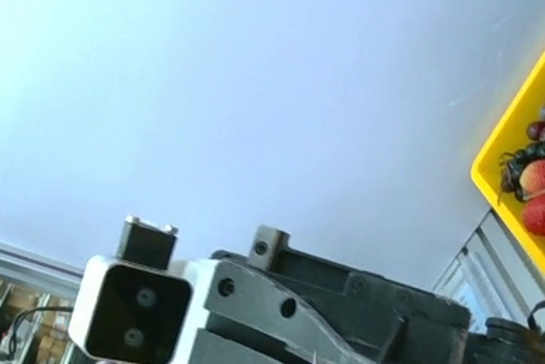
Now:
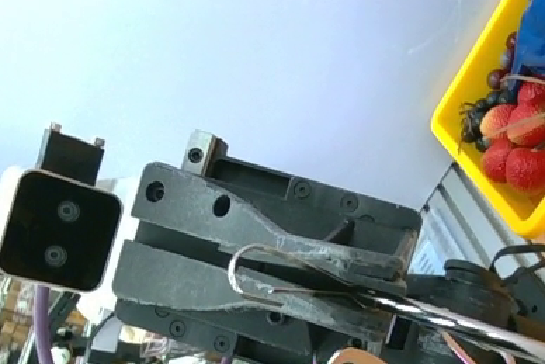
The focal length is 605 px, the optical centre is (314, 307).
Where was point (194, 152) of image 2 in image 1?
[260, 245]
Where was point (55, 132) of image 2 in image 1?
[135, 225]
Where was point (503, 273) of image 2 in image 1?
[542, 324]
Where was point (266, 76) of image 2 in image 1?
[312, 127]
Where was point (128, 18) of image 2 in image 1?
[184, 76]
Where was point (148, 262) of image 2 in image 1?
[219, 351]
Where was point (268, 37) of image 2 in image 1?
[316, 91]
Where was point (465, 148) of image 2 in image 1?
[505, 198]
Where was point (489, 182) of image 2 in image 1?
[528, 234]
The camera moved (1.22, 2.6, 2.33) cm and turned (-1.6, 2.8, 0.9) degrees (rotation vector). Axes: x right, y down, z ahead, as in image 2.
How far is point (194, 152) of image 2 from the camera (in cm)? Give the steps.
Same point in image 1: (260, 245)
Lens distortion: small
With the camera's turn undone = (260, 245) rotated by (1.6, -2.8, -0.9) degrees = (229, 229)
Shift in y = 229 - 152 = 77 px
Pixels from centre = 229 - 307 = -78 px
Depth = (focal length * move down - pixels from centre * move ahead) / shift = (605 * 2.6 - (-78) * 2.33) / 77 = (1573 - (-181.74)) / 77 = 1754.74 / 77 = 22.8 cm
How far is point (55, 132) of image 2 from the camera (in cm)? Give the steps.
Same point in image 1: (135, 225)
Lens distortion: small
With the camera's turn undone = (135, 225) rotated by (1.6, -2.8, -0.9) degrees = (100, 209)
Shift in y = 209 - 132 = 77 px
Pixels from centre = 209 - 307 = -98 px
Depth = (focal length * move down - pixels from centre * move ahead) / shift = (605 * 2.6 - (-98) * 2.33) / 77 = (1573 - (-228.34)) / 77 = 1801.34 / 77 = 23.4 cm
